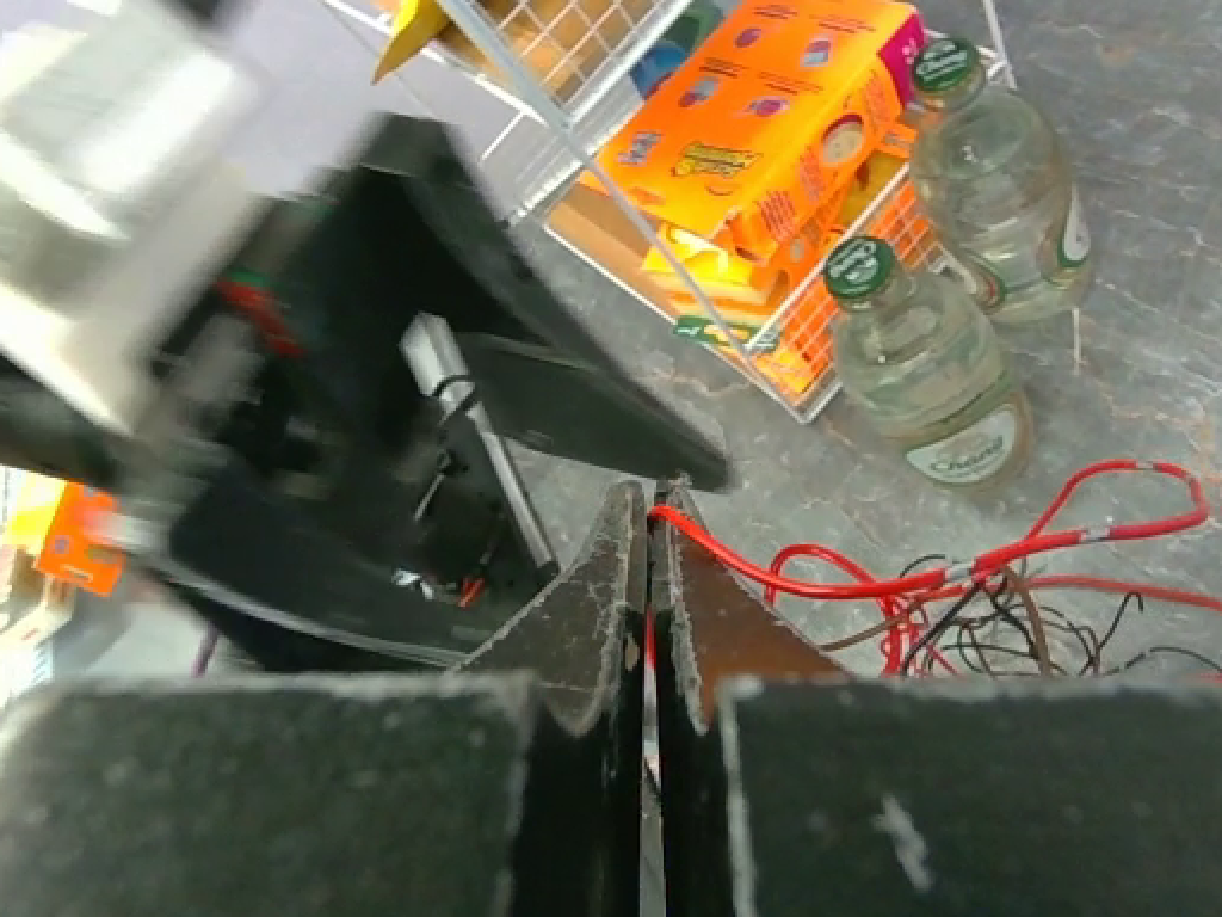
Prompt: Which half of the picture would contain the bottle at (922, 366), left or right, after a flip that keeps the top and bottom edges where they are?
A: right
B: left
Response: B

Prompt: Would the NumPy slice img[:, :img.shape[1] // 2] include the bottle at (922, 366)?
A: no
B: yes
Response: A

